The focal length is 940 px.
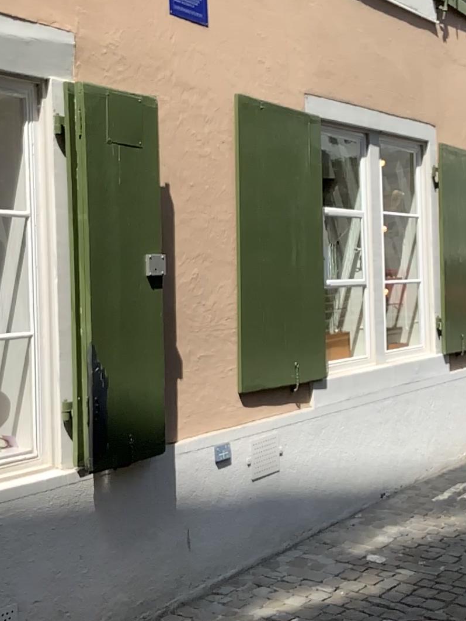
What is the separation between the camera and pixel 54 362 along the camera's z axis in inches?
147

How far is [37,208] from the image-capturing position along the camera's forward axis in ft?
12.1

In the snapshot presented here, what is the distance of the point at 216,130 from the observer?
4504 mm

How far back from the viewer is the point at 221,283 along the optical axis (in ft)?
14.9

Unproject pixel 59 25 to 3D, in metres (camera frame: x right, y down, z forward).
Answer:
(-0.68, -1.12, 3.69)

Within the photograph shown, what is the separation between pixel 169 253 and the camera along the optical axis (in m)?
4.20

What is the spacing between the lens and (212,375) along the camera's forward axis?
14.7 feet

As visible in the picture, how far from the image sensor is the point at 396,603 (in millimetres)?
4097

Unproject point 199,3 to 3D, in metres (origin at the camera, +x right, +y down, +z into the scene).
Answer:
(-0.16, -1.44, 4.38)

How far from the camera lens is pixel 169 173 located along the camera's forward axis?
13.8 feet

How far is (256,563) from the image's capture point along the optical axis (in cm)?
466
